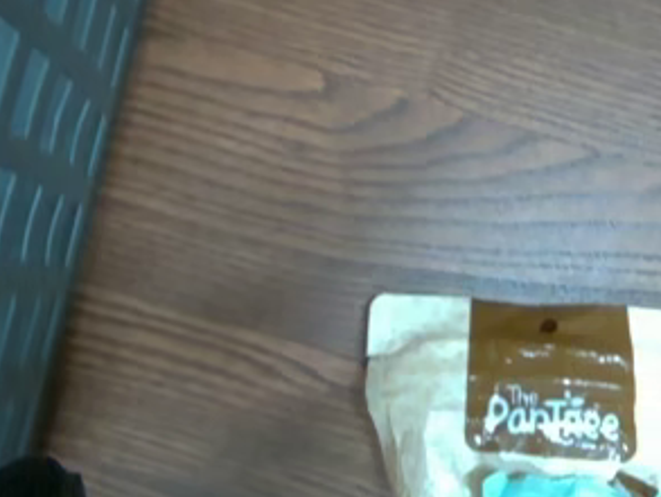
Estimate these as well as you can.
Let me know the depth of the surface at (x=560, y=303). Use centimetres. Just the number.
32.6

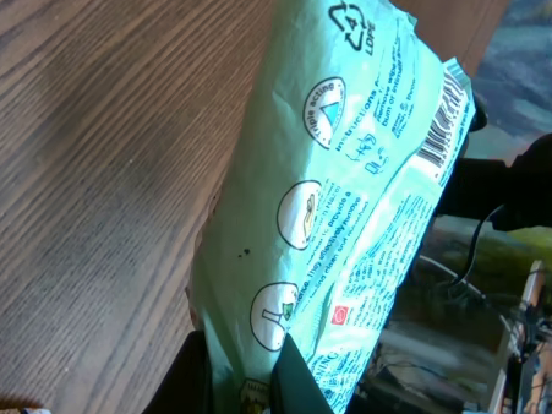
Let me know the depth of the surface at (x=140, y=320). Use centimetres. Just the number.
22.0

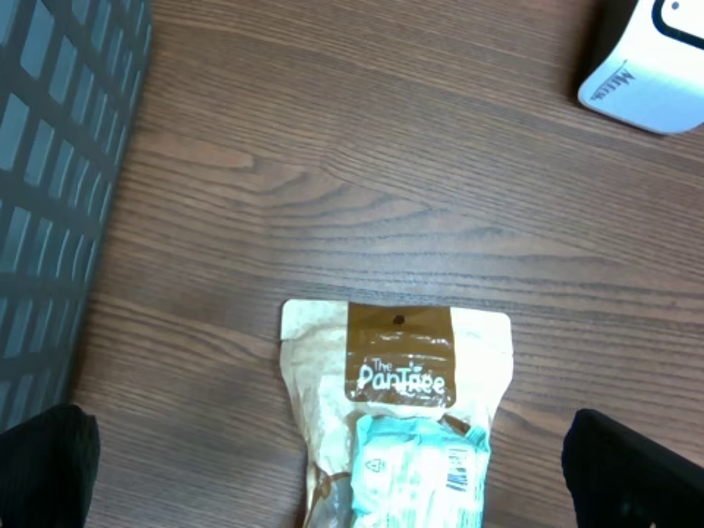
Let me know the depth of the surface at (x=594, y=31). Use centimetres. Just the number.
38.2

